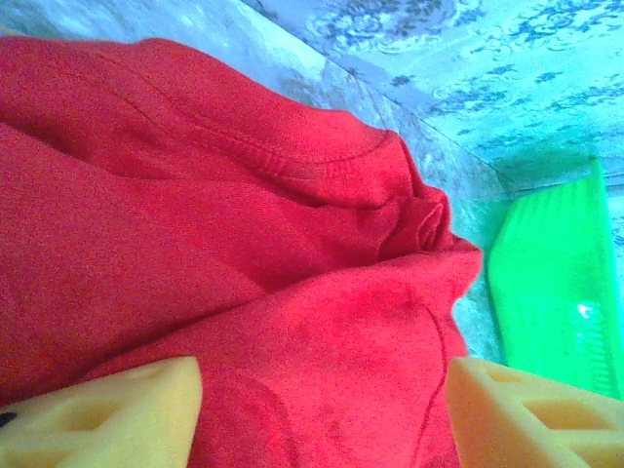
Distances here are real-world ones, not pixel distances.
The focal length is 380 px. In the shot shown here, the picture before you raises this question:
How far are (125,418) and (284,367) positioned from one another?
0.143 feet

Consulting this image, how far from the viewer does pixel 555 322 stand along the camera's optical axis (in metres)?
0.316

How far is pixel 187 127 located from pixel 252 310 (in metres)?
0.051

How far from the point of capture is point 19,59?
0.075m

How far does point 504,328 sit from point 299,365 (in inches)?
12.52

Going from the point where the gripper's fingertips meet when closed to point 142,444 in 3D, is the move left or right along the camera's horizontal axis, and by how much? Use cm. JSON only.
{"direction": "left", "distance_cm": 3.2}

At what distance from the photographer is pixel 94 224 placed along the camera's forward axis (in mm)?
78

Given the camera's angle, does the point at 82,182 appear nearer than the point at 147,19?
Yes

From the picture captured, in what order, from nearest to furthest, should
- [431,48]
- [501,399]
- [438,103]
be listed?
[501,399] → [431,48] → [438,103]

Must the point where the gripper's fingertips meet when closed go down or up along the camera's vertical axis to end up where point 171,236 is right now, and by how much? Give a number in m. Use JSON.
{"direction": "up", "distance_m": 0.035}

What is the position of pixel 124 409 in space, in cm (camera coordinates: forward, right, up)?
(6.7, -3.4, -3.1)

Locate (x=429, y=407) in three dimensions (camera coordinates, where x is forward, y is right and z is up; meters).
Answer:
(0.143, 0.042, -0.065)

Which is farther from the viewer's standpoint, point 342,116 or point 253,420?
point 342,116

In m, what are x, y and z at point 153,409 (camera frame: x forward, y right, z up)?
(0.069, -0.030, -0.032)

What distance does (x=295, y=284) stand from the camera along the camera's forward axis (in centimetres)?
11.2

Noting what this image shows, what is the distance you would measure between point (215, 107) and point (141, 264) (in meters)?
0.049

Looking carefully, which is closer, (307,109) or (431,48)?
(307,109)

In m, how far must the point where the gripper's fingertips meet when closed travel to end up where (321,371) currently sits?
0.017

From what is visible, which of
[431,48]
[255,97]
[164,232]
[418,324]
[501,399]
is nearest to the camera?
[501,399]

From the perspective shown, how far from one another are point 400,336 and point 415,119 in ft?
0.564

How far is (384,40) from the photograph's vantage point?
0.568 feet

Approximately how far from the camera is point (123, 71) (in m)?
0.087

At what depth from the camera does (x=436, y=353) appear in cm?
14.7

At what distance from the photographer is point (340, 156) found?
14.3 centimetres

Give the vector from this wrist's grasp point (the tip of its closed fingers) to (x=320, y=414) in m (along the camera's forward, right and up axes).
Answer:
(0.016, 0.000, -0.017)

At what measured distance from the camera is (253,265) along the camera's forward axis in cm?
11.3

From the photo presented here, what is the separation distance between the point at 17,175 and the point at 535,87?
261 mm
